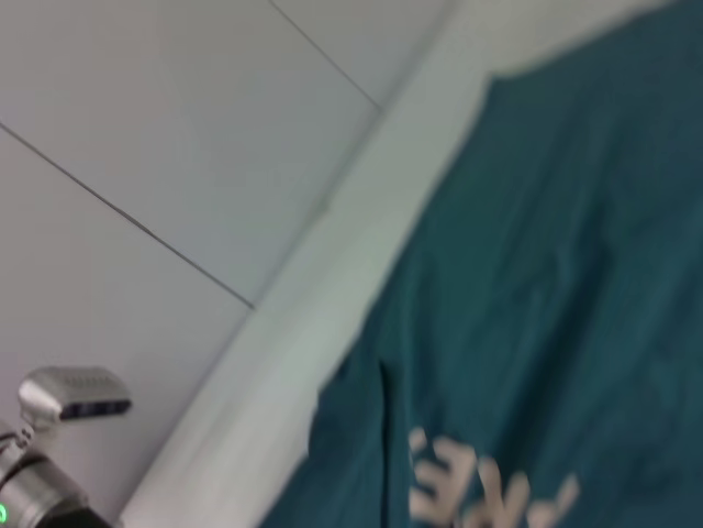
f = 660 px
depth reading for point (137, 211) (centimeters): 89
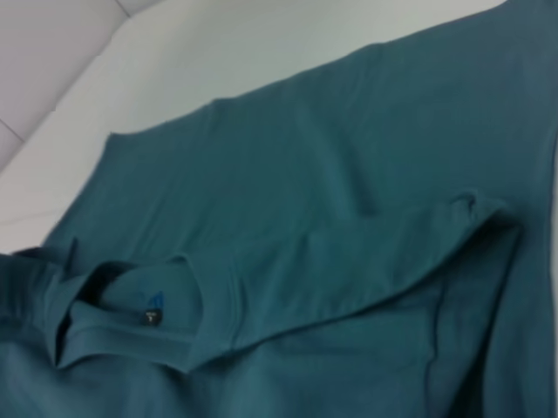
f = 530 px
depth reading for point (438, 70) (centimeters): 42
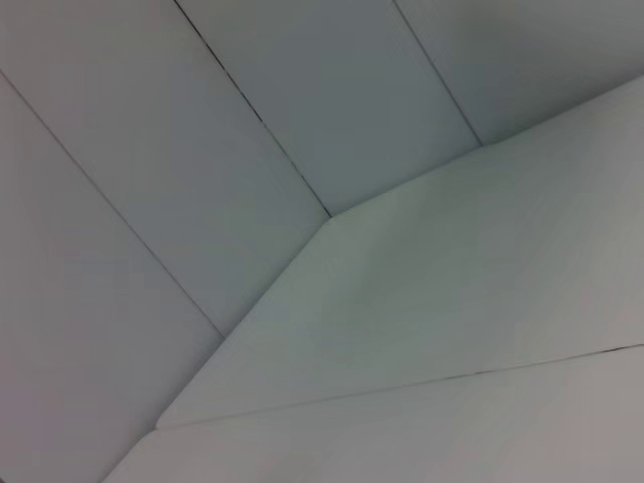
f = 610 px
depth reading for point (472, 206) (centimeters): 83
